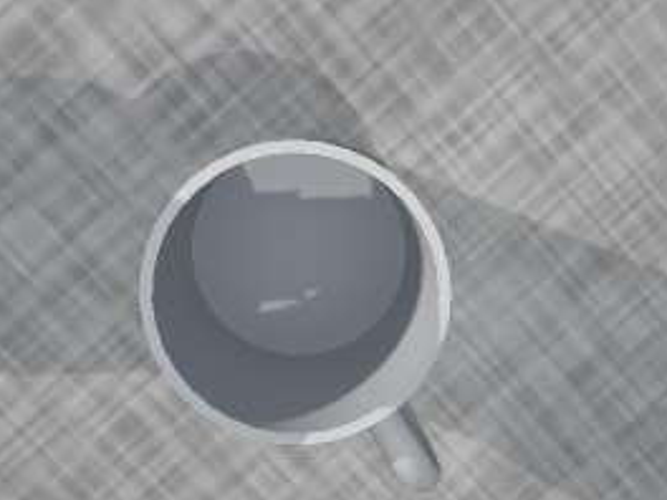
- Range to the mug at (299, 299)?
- 367 mm.
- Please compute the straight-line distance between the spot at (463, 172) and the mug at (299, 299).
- 70 mm.
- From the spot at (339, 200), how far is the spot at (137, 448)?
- 109 mm.
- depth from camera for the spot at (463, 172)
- 368 mm.
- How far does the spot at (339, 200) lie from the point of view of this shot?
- 364 mm.
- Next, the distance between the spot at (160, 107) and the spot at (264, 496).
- 136 mm.
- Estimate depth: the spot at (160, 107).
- 363 mm.
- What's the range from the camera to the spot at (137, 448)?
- 376 mm.
